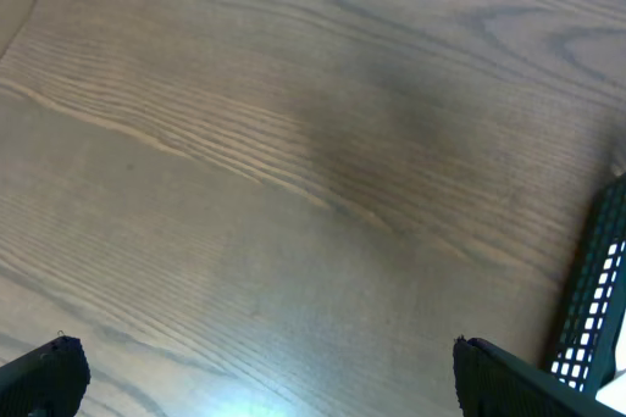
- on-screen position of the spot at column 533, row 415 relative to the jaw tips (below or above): Below.
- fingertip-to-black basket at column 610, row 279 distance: 0.32 metres.
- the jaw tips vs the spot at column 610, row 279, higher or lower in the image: Lower.
